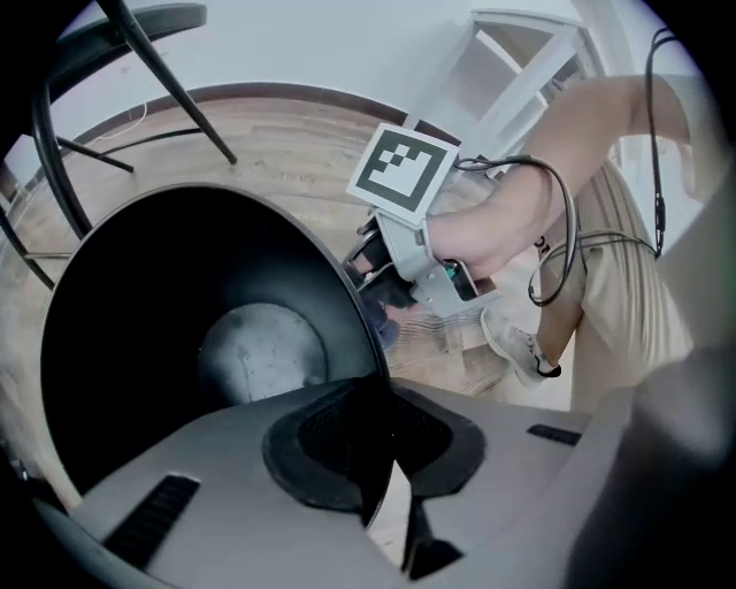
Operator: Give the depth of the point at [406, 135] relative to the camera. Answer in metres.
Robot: approx. 0.095 metres
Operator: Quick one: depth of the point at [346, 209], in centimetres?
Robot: approx. 40.9 centimetres
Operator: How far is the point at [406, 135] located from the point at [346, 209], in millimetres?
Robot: approx. 340 millimetres
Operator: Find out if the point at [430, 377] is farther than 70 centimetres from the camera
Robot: no
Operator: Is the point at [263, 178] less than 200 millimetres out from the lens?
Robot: no
